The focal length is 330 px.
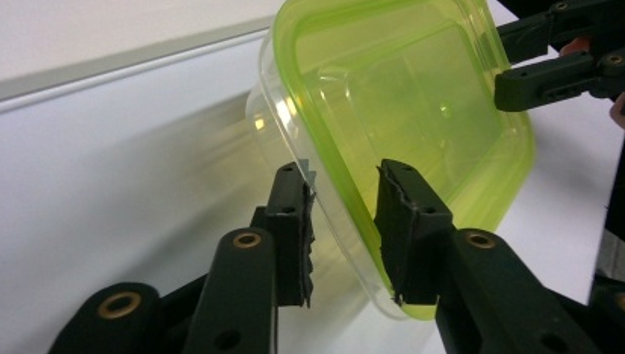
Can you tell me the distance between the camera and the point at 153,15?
0.536 feet

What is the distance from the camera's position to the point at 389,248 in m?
0.091

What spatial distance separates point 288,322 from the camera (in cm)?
12.8

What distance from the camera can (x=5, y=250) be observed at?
106 millimetres

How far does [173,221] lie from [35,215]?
1.76 inches

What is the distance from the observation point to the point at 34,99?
0.131m

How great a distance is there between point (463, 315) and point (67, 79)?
16.5 cm

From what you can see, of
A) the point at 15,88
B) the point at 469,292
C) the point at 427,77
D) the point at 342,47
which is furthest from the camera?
the point at 427,77

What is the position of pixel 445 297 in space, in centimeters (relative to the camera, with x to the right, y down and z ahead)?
(3.0, 2.7, 7.4)

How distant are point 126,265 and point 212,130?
0.233 ft

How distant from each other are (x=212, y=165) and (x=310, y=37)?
0.235 ft

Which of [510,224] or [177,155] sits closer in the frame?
[177,155]

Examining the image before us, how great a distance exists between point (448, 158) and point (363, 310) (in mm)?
102

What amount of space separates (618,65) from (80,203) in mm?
241

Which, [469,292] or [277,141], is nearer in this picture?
[469,292]

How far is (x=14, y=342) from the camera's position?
0.316 ft

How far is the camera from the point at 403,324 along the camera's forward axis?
0.146m

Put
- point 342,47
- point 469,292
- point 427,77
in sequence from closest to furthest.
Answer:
point 469,292
point 342,47
point 427,77

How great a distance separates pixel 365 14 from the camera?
0.544 ft

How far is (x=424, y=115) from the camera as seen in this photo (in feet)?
0.609

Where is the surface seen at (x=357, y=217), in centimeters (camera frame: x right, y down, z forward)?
(1.3, 1.2, 9.5)

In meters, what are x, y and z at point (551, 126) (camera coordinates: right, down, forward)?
(0.221, -0.047, 0.300)

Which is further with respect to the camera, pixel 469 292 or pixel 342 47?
pixel 342 47
